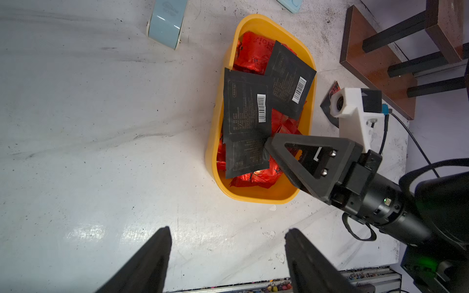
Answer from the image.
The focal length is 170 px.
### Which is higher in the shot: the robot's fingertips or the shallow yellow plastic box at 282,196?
The shallow yellow plastic box at 282,196

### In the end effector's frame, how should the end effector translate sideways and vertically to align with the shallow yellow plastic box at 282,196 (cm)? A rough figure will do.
8 centimetres to the right / 9 centimetres down

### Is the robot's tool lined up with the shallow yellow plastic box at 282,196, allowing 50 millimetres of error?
No

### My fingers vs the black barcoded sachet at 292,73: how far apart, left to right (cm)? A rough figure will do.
9 centimetres to the right

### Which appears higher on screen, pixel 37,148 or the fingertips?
Pixel 37,148

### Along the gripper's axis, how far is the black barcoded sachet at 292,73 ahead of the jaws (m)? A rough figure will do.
Around 0.20 metres

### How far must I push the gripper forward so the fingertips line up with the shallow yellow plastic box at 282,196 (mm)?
Around 129 millimetres

